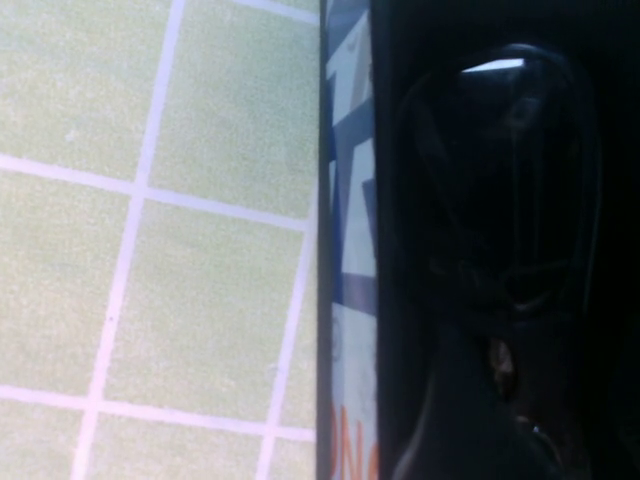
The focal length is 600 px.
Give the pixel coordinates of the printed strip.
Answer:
(350,251)

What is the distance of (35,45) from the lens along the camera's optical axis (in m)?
0.134

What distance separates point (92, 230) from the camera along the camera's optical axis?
0.136m

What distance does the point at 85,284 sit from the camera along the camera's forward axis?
136 mm

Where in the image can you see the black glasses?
(500, 150)

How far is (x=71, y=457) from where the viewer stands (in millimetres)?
137

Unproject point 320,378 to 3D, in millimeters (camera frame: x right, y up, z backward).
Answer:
(1, -30, -147)

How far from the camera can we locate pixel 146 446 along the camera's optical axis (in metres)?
0.140

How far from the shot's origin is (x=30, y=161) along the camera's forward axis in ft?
0.438

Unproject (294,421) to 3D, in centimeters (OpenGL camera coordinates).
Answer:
(-0.6, -4.1, -14.7)

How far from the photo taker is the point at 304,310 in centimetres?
14.7

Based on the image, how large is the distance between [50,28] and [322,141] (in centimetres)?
6.5

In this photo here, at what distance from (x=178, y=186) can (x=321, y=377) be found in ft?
0.185

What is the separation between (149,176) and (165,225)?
0.012 m

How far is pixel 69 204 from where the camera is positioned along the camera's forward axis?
135 mm

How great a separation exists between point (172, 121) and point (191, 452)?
0.077m
